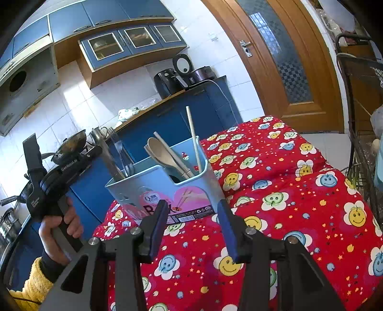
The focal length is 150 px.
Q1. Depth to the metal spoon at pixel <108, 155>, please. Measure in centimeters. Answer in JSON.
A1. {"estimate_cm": 26.2}

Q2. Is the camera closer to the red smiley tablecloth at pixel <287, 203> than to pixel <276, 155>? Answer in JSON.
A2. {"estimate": true}

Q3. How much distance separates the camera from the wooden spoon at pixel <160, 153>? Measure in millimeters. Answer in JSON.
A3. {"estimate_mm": 231}

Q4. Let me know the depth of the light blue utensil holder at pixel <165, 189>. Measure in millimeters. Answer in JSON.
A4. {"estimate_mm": 205}

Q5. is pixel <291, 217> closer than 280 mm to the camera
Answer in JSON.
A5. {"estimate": true}

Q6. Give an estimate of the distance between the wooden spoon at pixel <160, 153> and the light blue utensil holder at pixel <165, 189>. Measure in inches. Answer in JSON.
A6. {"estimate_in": 2.4}

